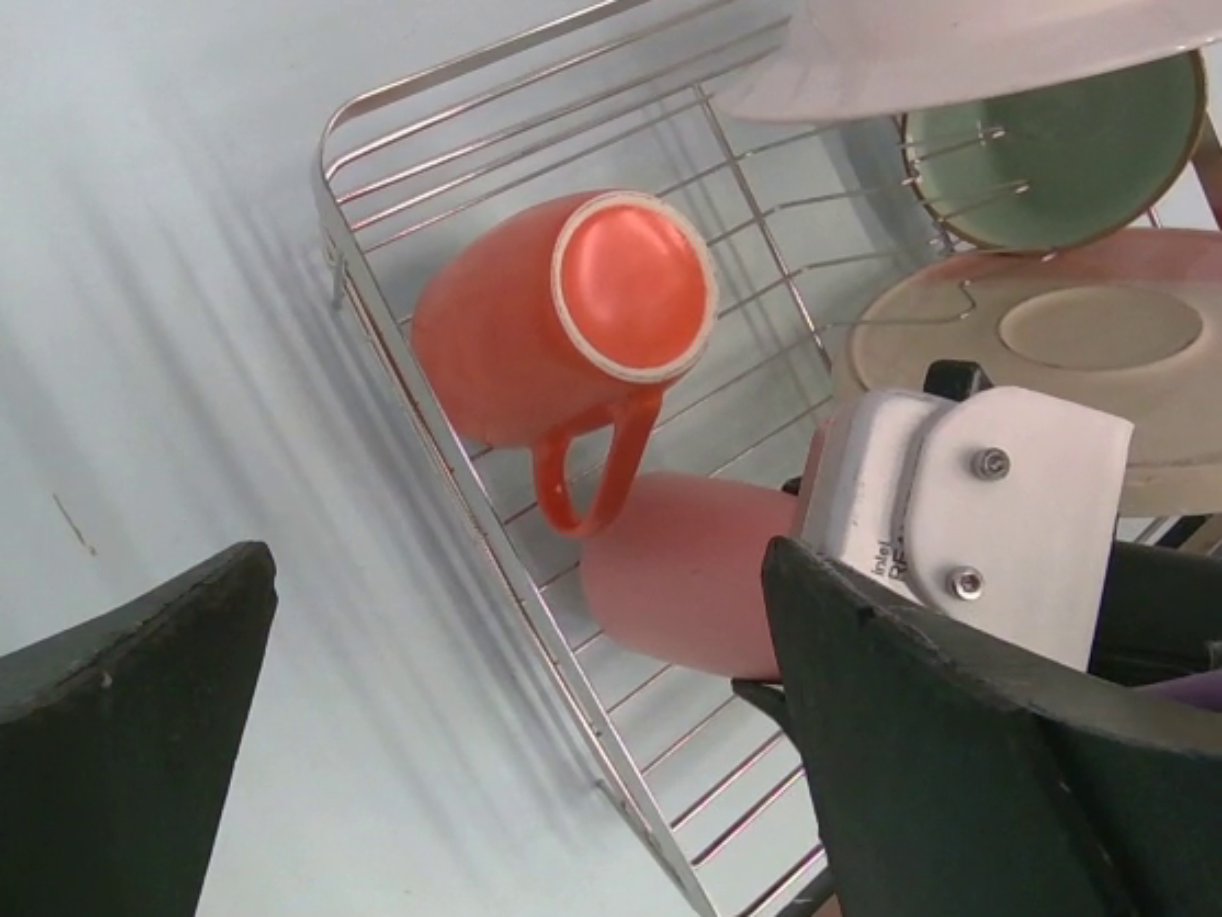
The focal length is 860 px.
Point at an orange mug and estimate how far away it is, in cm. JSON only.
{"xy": [556, 332], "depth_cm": 24.7}
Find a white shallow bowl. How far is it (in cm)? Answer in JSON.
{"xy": [922, 16], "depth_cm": 28.2}
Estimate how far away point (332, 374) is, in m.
0.34
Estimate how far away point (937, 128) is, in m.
0.42
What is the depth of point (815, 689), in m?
0.12
